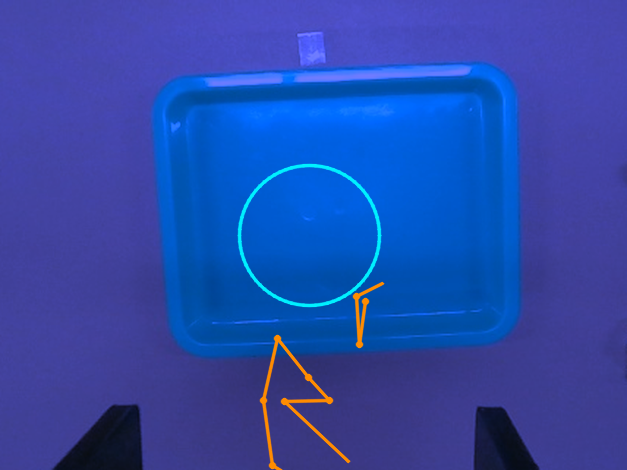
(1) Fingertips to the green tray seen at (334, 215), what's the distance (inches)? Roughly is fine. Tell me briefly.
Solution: 15 inches in a straight line.
